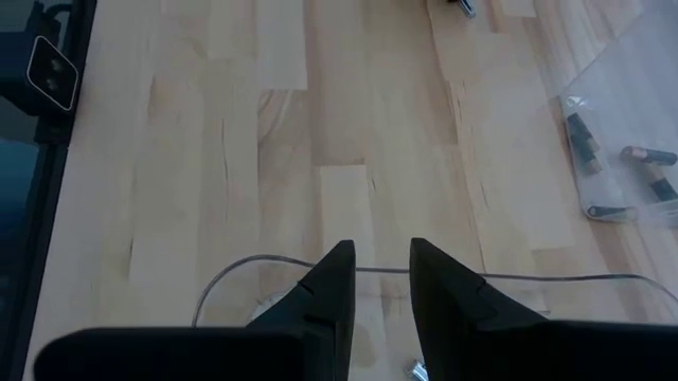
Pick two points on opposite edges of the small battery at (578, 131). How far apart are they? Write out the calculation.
Physical size ≈ 4.2 cm
Edges: (568, 116), (592, 151)
Apparent size = √((592 - 568)² + (151 - 116)²) = 42 px
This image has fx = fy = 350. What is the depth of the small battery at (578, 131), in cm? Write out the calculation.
Depth = focal length × physical size / apparent size = 350 × 4.2 / 42 = 35.0 cm
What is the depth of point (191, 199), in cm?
26.9
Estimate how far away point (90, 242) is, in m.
0.248
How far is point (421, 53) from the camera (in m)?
0.353
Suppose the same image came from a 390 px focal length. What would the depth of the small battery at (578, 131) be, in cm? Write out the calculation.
Depth = focal length × physical size / apparent size = 390 × 4.2 / 42 = 39.0 cm
